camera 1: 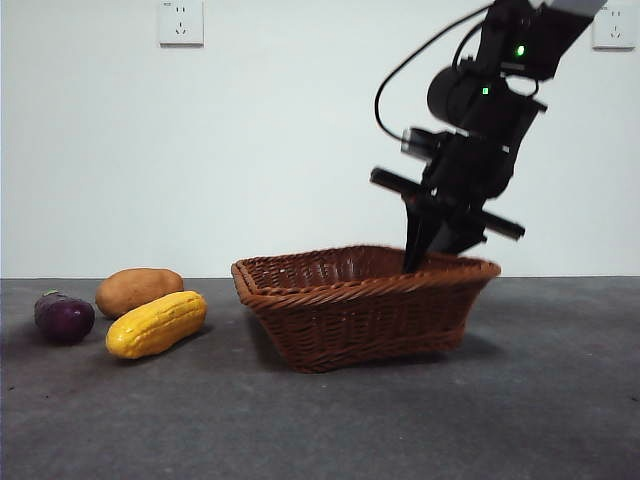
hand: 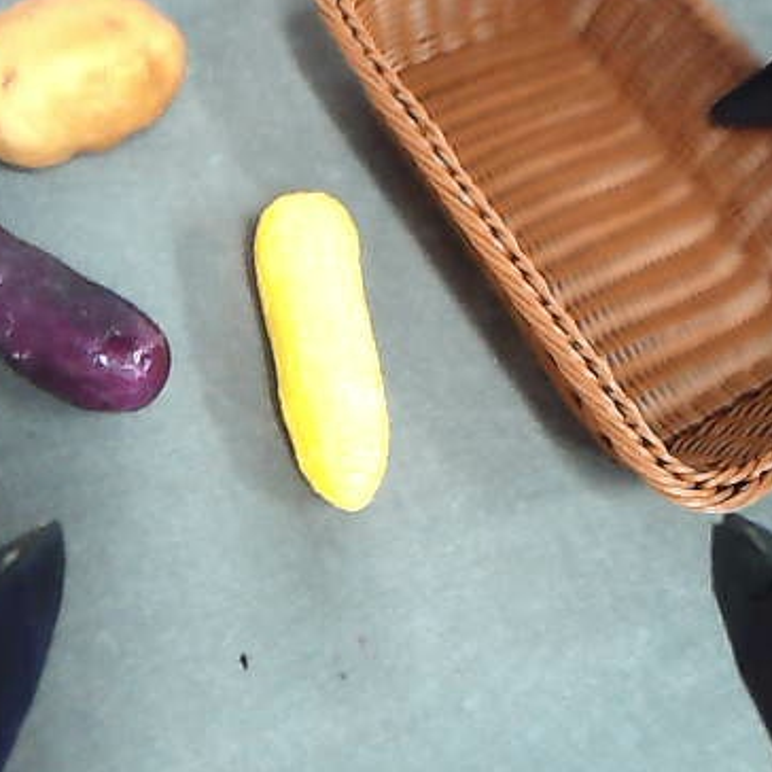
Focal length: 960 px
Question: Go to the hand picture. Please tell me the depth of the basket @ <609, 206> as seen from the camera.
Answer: 48.7 cm.

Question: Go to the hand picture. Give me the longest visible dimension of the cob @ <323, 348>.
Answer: 13.2 cm.

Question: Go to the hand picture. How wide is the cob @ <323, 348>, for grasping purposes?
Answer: 4.1 cm.

